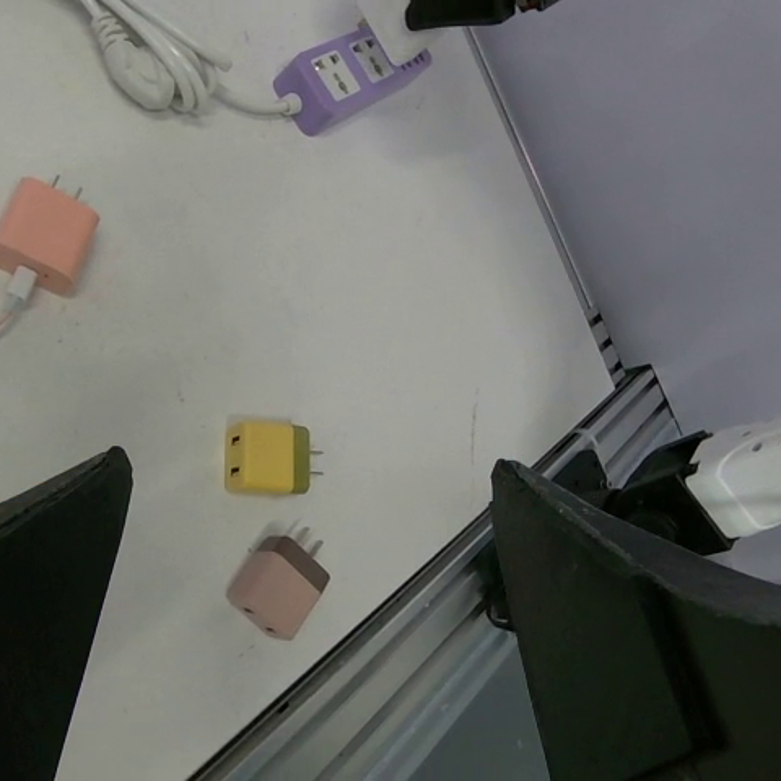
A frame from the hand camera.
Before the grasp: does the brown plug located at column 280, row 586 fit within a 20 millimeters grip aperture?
no

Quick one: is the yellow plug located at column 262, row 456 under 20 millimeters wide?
no

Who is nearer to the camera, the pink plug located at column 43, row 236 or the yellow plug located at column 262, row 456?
the pink plug

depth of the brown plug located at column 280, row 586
357 millimeters

